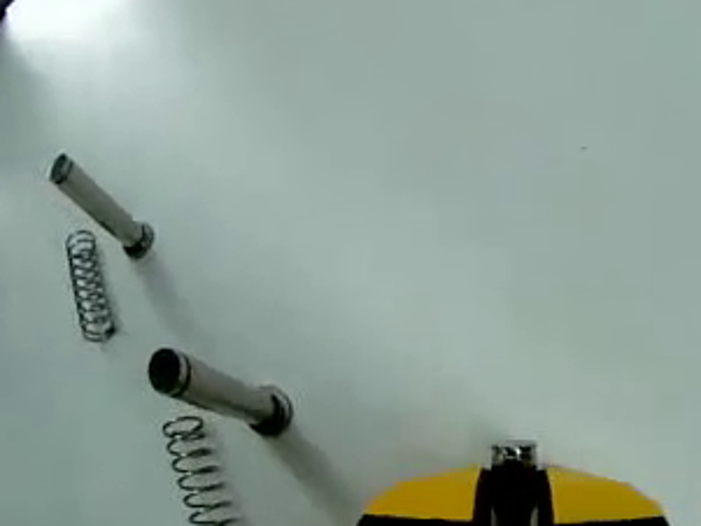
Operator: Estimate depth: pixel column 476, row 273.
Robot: 159 mm.
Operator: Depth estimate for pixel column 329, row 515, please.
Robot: 140 mm.
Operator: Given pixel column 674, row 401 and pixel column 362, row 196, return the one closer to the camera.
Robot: Pixel column 674, row 401.
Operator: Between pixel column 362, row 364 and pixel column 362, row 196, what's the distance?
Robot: 63 mm.
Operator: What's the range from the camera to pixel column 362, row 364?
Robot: 157 mm.
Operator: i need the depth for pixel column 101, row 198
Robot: 177 mm.
